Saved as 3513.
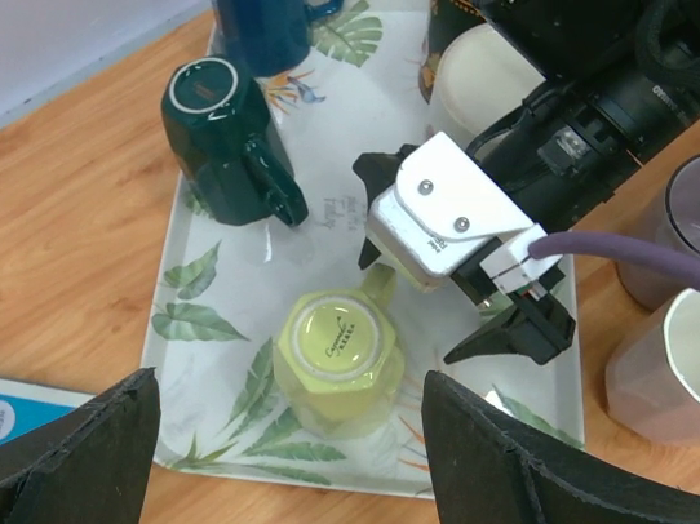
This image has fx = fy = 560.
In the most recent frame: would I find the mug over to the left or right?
left
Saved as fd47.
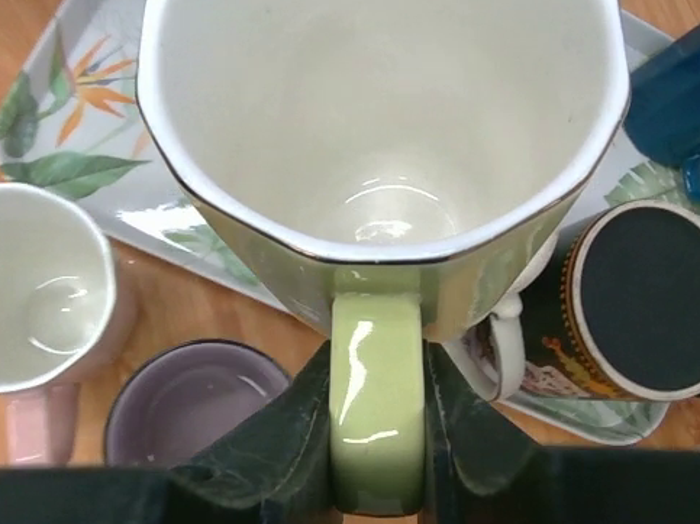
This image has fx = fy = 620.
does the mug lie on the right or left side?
left
